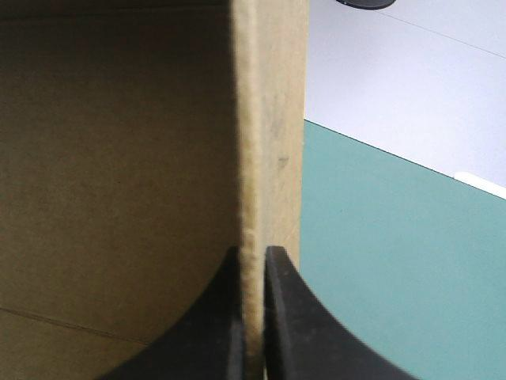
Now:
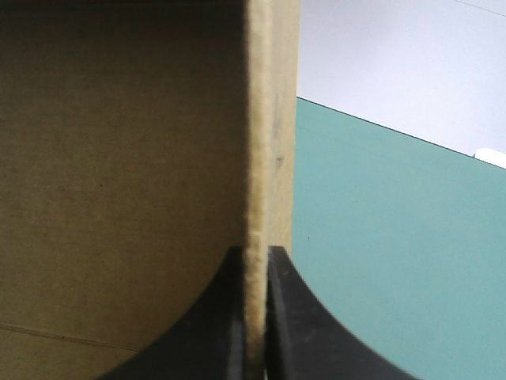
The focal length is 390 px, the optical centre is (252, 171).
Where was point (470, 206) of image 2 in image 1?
[444, 220]
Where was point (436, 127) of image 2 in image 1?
[422, 153]
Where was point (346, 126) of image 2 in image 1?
[335, 142]
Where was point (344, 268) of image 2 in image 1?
[328, 271]
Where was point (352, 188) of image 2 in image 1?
[338, 198]
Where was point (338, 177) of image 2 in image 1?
[326, 188]
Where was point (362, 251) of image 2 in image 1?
[345, 256]
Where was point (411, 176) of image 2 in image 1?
[392, 191]
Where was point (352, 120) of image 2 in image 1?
[340, 138]
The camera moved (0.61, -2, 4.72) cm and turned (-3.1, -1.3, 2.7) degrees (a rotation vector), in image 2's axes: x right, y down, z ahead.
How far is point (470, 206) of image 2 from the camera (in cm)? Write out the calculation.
Same point in image 1: (444, 220)
Lens distortion: small
Without the rotation = (444, 220) rotated by (3.1, 1.3, -2.7) degrees = (456, 190)
Shift in y = 190 − 206 = -16 px
Pixels from centre = 190 − 171 = 19 px
Depth = (focal length × move down − pixels from centre × move ahead) ÷ shift = (390 × (-2) − 19 × 4.72) ÷ (-16) = (-780 − 89.68) ÷ (-16) = -869.68 ÷ (-16) = 54.4 cm
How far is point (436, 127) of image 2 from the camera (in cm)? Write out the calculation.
Same point in image 1: (422, 153)
Lens distortion: small
Without the rotation = (422, 153) rotated by (3.1, 1.3, -2.7) degrees = (432, 123)
Shift in x = 432 − 436 = -4 px, too small to triangulate
Estimated depth ≈ 153.8 cm
